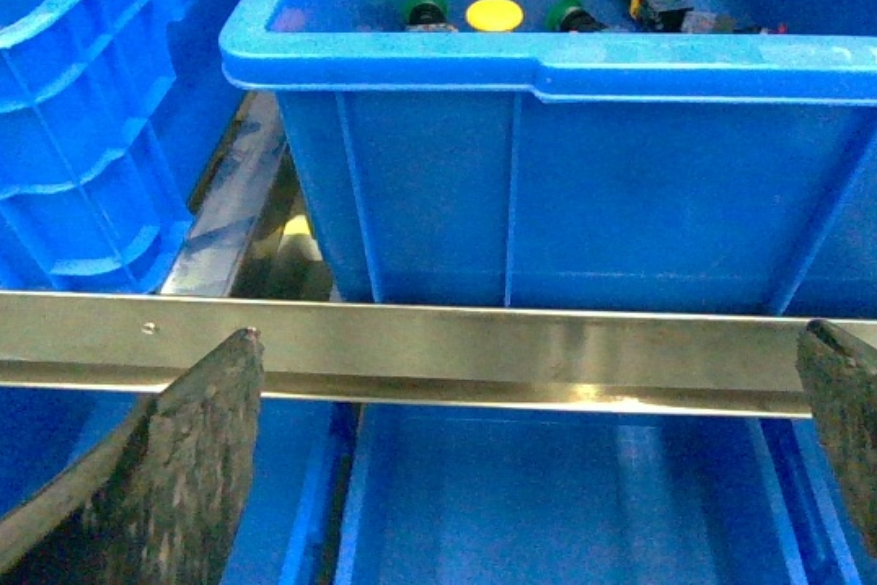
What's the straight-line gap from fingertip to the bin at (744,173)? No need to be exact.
7 in
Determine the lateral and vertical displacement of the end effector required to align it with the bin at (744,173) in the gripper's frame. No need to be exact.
4 in to the right and 2 in down
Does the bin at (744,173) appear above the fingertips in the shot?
yes
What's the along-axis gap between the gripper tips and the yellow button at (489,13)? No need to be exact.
17 in
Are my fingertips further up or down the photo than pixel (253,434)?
up
